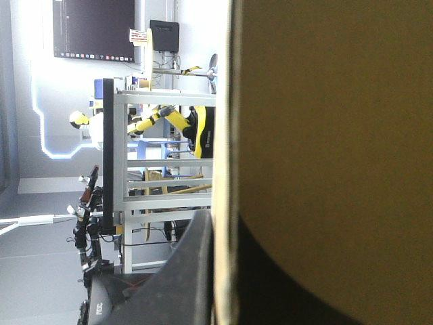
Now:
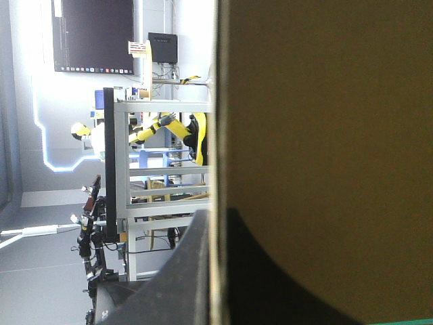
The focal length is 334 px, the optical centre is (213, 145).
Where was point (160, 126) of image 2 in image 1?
[160, 117]
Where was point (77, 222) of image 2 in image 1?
[73, 213]
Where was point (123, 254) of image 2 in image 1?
[119, 246]
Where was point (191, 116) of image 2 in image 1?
[191, 108]
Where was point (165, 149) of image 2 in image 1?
[163, 139]
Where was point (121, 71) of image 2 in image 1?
[121, 59]
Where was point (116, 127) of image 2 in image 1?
[115, 119]
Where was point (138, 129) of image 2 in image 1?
[137, 119]
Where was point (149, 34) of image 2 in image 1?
[151, 21]
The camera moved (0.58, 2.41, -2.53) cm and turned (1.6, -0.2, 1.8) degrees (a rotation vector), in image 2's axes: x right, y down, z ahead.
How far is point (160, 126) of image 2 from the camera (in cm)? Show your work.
In image 1: (160, 117)
Lens distortion: small
Corrected for the turn = (160, 117) rotated by (-1.6, 0.2, -1.8) degrees = (161, 128)
Shift in y = 128 - 126 = 2 px, too small to triangulate
Depth by eye ≈ 353.4 cm
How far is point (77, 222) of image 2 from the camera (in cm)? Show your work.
In image 1: (73, 213)
Lens distortion: small
Corrected for the turn = (73, 213) rotated by (-1.6, 0.2, -1.8) degrees = (76, 227)
Shift in y = 227 - 222 = 5 px, too small to triangulate
Depth by eye ≈ 194.7 cm
